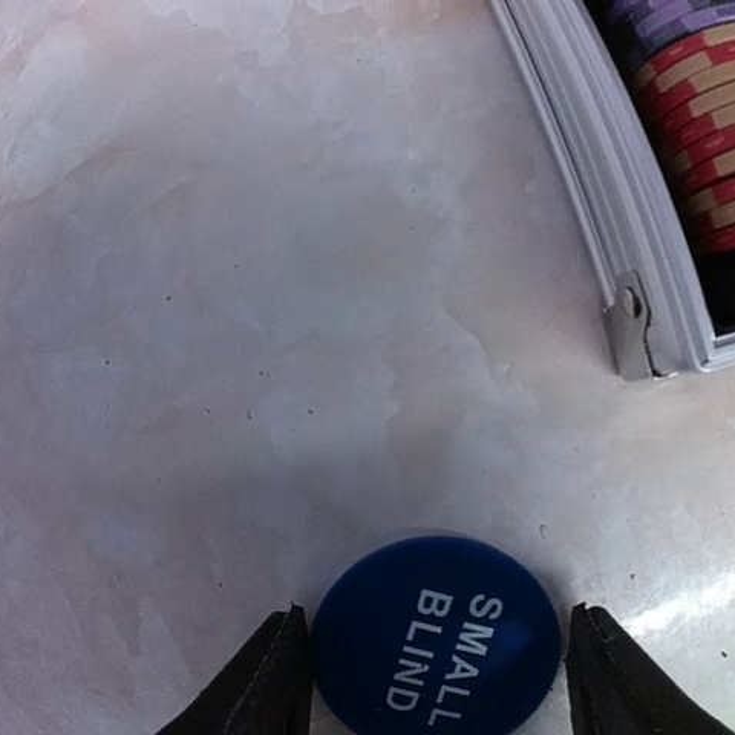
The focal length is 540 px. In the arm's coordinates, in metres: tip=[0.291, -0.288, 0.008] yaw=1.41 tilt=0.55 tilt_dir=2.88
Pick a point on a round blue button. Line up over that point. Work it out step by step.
Round blue button: pixel (435, 636)
Where the gripper would land: (438, 636)
Offset right in the image ≈ -0.001 m
Offset up in the image ≈ 0.000 m
Image right, in the arm's axes = (cos(yaw), sin(yaw)) = (cos(1.41), sin(1.41)) = (0.160, 0.987)
Image up, in the arm's axes = (-sin(yaw), cos(yaw)) = (-0.987, 0.160)
Move = offset right × image right + offset up × image up = -0.001 × (0.160, 0.987) + 0.000 × (-0.987, 0.160) = (0.000, -0.001) m
New position = tip + move = (0.291, -0.288) + (0.000, -0.001) = (0.291, -0.289) m
Length of the move = √(0.000² + (-0.001)²) = 0.001 m
Lined up to begin with (within 0.02 m)? 0.001 < 0.02, so yes
